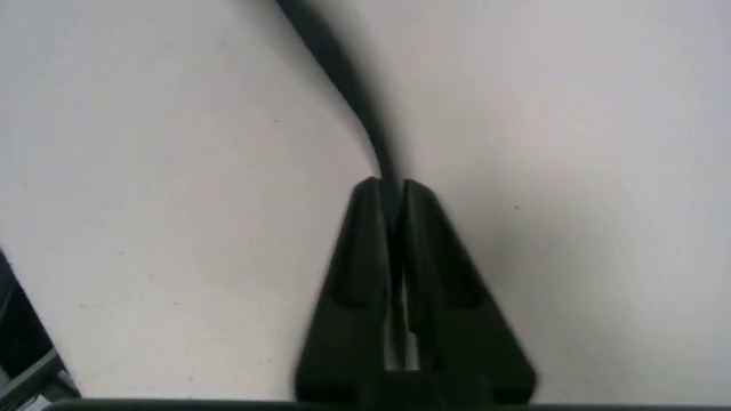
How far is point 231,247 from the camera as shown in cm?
15.3

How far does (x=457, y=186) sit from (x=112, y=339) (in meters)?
0.15

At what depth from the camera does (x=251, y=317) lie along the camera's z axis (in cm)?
15.3

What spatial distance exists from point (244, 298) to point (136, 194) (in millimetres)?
60

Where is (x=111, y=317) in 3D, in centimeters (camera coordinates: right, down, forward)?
(-10.1, 4.6, 14.8)

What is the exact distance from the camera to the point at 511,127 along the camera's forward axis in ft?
0.48

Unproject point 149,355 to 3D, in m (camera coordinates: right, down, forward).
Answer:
(-0.086, 0.061, 0.148)

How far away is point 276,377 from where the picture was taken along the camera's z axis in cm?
15.3

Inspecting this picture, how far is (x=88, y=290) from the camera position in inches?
5.80

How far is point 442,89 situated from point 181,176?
0.362ft

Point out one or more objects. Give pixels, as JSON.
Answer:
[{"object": "thin black handle", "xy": [342, 79]}]

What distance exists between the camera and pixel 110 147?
0.15 meters

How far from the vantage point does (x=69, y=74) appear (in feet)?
0.48

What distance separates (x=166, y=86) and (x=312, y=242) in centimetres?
8.7

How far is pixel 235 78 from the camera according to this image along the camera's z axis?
0.505 ft
